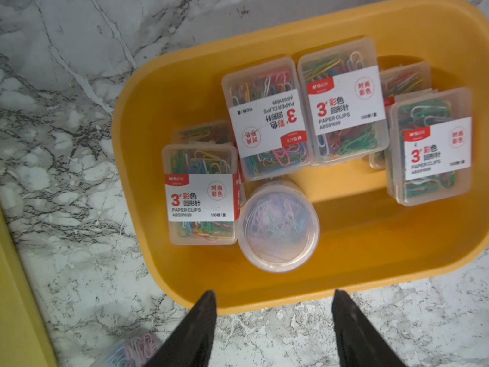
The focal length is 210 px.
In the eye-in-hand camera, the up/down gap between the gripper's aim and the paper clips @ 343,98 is 7 centimeters up.
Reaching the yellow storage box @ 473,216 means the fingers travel 14 centimeters right, 0 centimeters up and 6 centimeters forward.
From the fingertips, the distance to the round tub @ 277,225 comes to 6 centimeters.
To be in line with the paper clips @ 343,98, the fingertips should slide 5 centimeters right.
